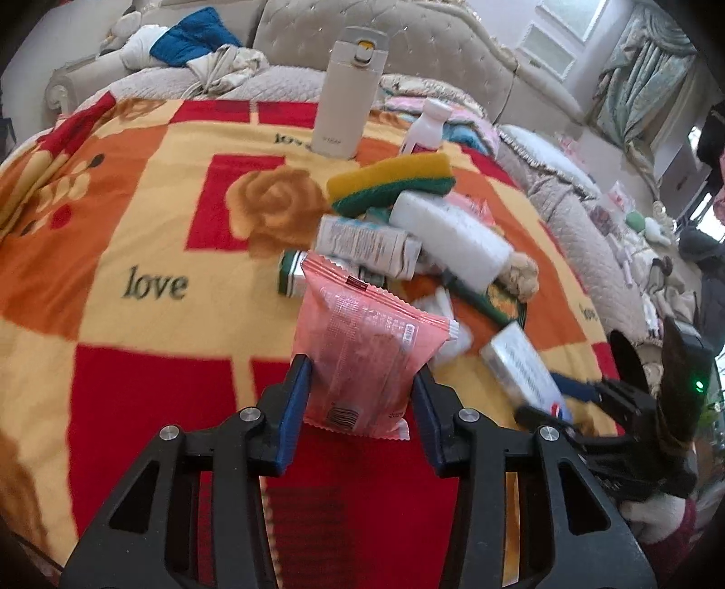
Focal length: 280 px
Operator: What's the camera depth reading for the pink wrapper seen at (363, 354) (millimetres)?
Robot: Around 108 mm
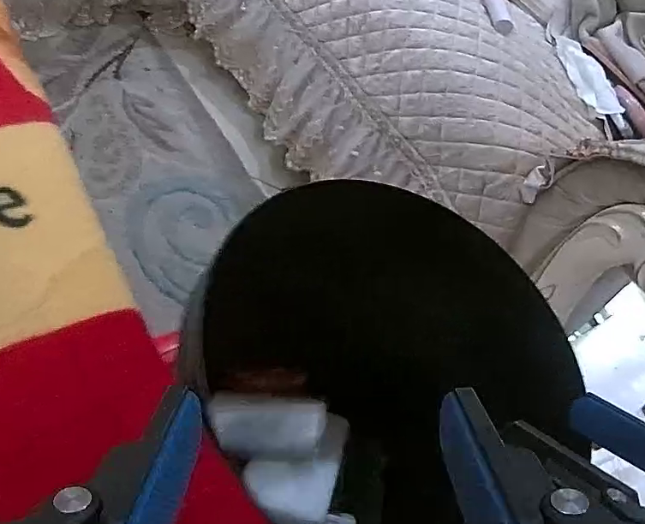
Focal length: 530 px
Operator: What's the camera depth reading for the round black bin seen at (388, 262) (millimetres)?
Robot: Around 295 mm
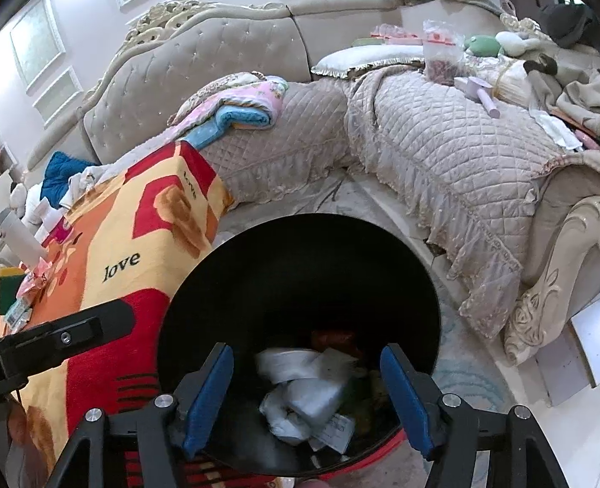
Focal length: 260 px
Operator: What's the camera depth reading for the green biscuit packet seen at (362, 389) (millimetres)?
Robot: Around 239 mm
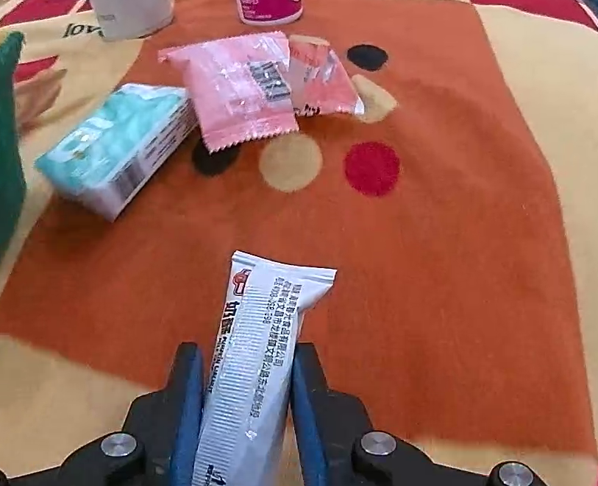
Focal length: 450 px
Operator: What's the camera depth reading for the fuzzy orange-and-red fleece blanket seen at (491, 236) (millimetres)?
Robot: Around 176 mm
